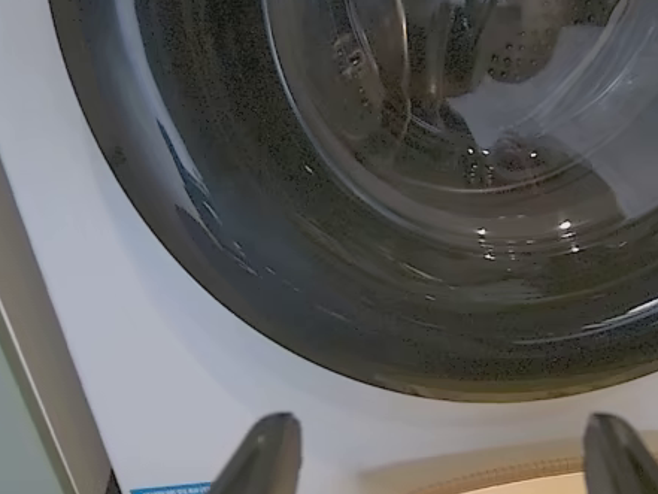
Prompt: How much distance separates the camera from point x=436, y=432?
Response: I'd estimate 54.9 cm.

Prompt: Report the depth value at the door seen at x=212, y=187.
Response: Depth: 41.3 cm.

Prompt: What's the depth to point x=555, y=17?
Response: It's about 41.7 cm away.

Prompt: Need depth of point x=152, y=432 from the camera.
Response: Roughly 53.6 cm.

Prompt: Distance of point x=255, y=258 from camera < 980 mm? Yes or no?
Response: yes

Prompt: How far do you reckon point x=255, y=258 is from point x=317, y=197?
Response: roughly 4.9 cm

